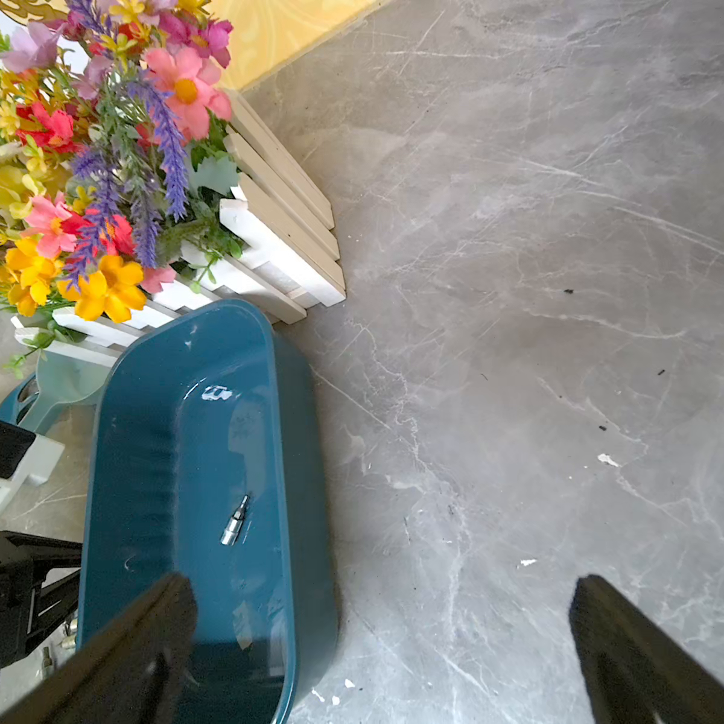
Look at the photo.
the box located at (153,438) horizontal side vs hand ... left
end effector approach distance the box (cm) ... 21.3
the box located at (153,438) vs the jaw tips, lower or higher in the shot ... higher
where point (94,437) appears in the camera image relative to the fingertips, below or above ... above
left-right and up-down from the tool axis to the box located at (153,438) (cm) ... 18.7 to the left; 11.6 down
